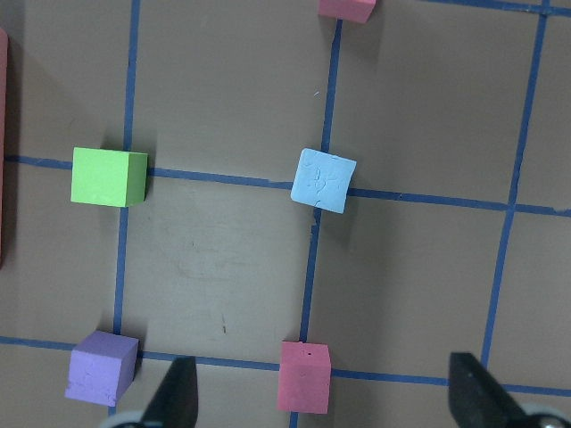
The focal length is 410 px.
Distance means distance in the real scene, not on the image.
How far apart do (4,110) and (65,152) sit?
0.09 m

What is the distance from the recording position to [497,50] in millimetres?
499

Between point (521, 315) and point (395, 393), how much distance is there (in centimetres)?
19.4

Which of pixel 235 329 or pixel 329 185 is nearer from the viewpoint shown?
pixel 329 185

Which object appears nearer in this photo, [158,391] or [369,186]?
[158,391]

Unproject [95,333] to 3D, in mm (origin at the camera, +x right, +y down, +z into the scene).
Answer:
(-247, 151, 532)

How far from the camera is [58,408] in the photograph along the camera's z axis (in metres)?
0.55

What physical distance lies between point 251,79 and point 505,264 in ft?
1.30

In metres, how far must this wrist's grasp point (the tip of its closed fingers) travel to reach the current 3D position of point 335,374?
0.42

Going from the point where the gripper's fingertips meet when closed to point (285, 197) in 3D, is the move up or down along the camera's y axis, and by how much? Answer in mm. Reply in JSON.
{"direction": "up", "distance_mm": 80}

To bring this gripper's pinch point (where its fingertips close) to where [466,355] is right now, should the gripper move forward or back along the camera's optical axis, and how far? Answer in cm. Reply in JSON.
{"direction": "back", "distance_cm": 2.0}

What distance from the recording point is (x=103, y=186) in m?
0.46

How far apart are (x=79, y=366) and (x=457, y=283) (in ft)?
1.56

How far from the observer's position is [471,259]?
0.53 metres

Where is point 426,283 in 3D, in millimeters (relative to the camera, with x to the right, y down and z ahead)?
(179, 87, 534)

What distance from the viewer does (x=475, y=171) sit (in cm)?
51.7

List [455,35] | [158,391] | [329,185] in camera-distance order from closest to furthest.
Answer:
[158,391]
[329,185]
[455,35]

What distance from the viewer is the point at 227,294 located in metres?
0.54

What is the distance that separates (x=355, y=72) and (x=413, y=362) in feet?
1.25

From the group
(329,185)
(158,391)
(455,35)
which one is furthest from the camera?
(455,35)

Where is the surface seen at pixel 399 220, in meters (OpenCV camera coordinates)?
(0.141, 0.006, 0.524)

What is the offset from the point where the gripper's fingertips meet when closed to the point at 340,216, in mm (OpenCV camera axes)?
(54, -57, 363)

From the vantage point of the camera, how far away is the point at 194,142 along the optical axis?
512mm

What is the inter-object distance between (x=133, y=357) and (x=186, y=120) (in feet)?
1.00

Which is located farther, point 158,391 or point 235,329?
point 235,329

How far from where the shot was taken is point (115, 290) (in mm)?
534

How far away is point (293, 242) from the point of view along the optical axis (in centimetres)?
52.7
